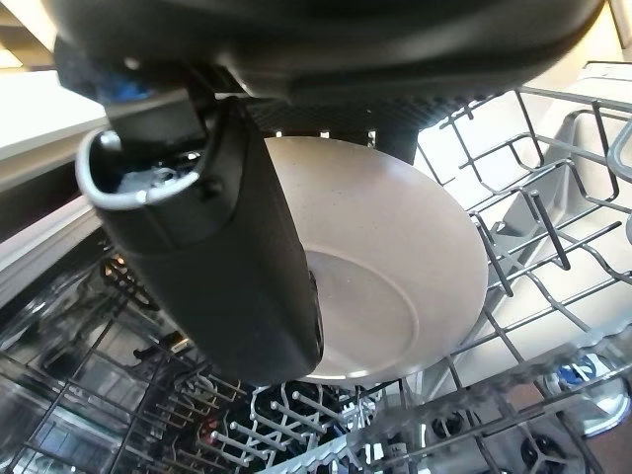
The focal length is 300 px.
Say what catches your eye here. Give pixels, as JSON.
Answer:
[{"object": "dishwasher rack", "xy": [533, 227]}]

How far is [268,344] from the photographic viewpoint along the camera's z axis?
0.255ft

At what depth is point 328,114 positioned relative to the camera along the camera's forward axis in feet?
0.237

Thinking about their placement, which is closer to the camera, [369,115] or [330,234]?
[369,115]

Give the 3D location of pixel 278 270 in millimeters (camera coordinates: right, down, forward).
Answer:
(-9, 5, 69)

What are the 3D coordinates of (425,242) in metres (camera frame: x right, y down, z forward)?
(0.043, -0.002, 0.117)

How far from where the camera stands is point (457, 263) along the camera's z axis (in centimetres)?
12.4

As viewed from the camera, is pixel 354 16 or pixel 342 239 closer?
pixel 354 16

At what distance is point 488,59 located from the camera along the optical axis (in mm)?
50

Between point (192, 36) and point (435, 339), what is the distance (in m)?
0.145

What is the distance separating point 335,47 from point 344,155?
56mm

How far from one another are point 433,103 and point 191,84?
0.168 ft

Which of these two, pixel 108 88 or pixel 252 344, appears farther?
pixel 252 344

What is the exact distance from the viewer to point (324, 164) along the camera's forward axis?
4.16 inches

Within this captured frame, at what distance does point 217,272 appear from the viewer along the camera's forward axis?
6.1 cm

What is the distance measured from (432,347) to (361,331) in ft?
0.112

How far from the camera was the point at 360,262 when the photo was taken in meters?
0.119

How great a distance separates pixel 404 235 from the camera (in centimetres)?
11.5
